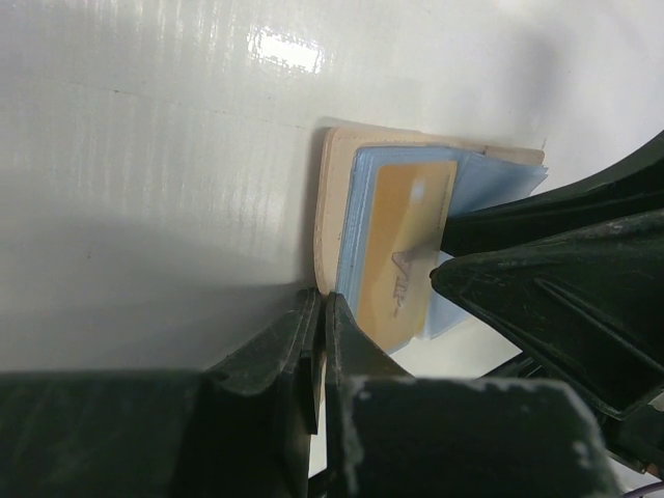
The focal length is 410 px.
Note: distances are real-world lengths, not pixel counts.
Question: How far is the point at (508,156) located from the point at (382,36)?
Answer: distance from the point at (508,156) to the point at (382,36) is roughly 12.1 cm

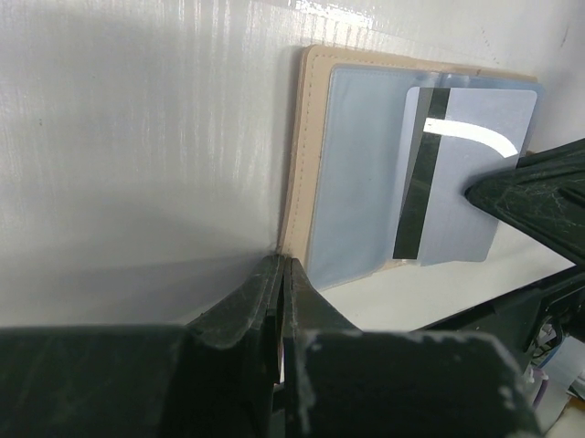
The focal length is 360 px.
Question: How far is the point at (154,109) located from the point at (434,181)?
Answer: distance from the point at (154,109) to the point at (434,181) is roughly 13.0 cm

